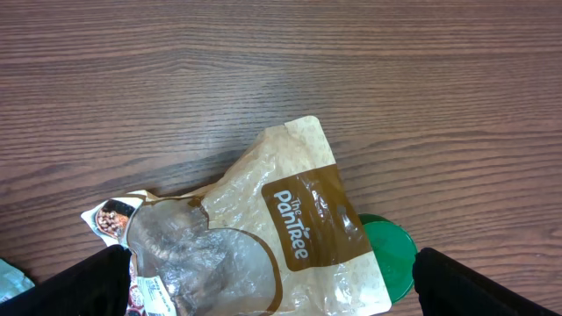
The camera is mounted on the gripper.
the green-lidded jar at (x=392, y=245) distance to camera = 210 millimetres
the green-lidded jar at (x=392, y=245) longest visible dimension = 58 millimetres
